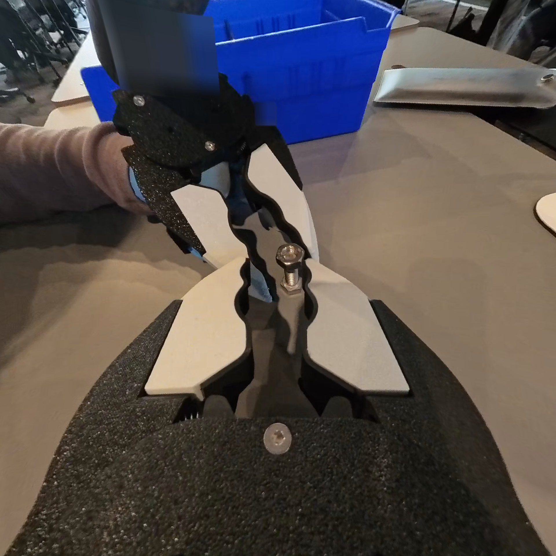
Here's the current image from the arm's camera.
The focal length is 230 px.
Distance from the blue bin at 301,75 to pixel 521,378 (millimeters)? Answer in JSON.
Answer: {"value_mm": 299}
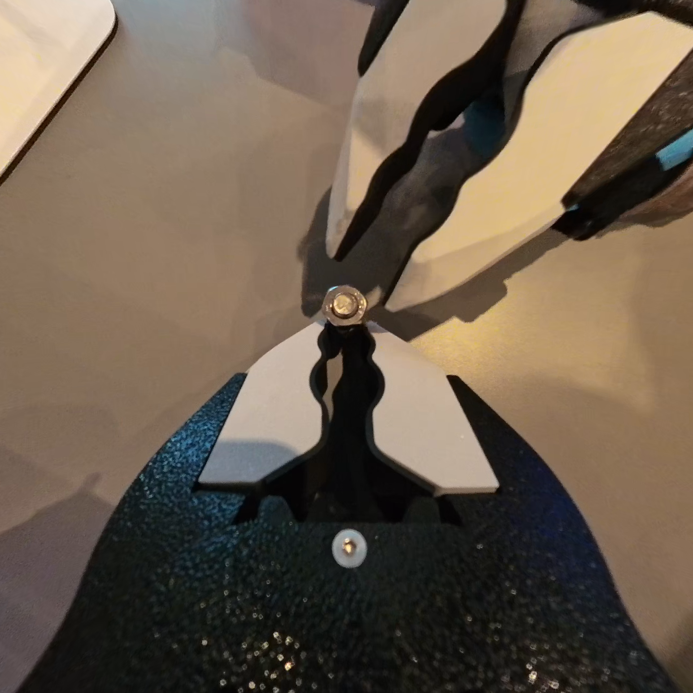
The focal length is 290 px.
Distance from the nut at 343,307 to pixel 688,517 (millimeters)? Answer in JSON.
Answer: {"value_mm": 180}
